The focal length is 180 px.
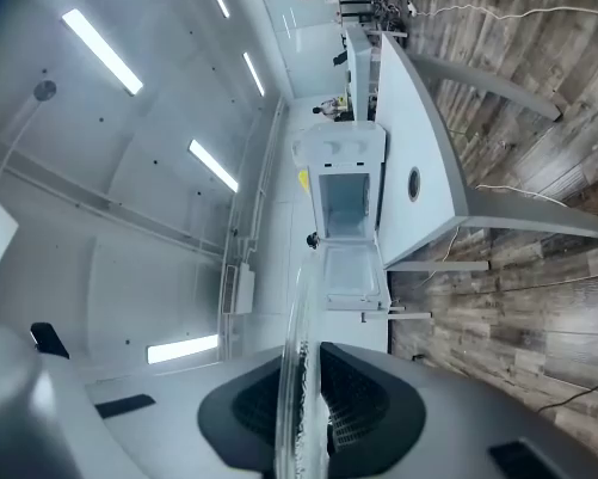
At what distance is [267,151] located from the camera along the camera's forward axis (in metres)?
4.276

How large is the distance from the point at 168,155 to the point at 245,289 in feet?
9.034

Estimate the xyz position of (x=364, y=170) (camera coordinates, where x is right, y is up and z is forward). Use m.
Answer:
(0.206, 0.226, 0.542)

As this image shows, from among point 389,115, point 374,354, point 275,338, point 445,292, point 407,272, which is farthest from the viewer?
point 275,338

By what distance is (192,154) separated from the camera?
7.470 feet

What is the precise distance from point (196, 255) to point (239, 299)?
112.6 cm

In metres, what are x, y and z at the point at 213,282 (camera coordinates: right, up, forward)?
(-1.662, -0.794, 3.256)

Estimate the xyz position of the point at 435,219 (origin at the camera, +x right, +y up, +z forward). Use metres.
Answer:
(0.192, 0.033, 0.216)

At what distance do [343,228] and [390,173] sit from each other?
0.365 m

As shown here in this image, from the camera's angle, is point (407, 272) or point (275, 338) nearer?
point (407, 272)

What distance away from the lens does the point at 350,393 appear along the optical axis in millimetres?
68

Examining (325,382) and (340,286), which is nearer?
(325,382)

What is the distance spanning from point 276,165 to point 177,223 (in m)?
2.714

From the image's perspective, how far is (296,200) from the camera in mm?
4068

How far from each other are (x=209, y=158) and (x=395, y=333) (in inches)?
156.41

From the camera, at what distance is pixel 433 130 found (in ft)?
0.671

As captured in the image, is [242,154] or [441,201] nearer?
[441,201]

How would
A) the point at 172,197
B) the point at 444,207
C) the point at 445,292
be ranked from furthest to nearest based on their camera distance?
the point at 172,197 → the point at 445,292 → the point at 444,207

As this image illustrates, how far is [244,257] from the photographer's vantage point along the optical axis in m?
3.609

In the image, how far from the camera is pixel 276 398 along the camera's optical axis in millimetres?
68

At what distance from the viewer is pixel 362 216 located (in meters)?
0.840

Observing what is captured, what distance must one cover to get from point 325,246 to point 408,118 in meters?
0.530

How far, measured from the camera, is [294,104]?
16.085 feet
